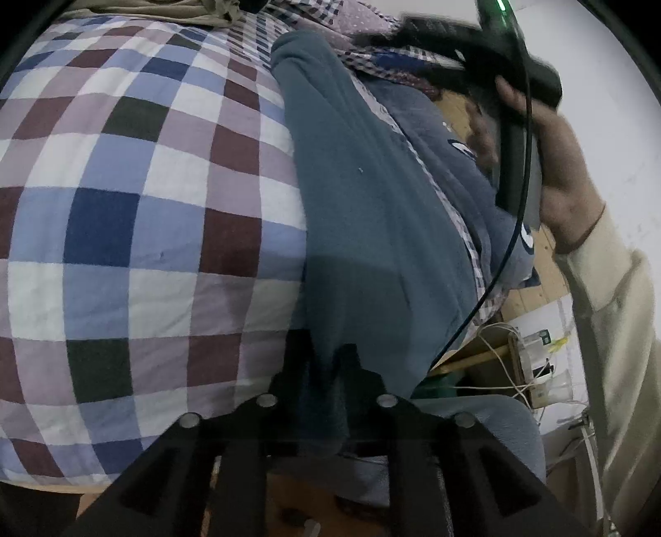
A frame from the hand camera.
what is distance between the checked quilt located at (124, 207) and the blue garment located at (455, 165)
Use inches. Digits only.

31.1

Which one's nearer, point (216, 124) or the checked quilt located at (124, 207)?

checked quilt located at (124, 207)

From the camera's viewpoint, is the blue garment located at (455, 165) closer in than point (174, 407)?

No.

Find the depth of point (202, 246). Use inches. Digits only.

3.4

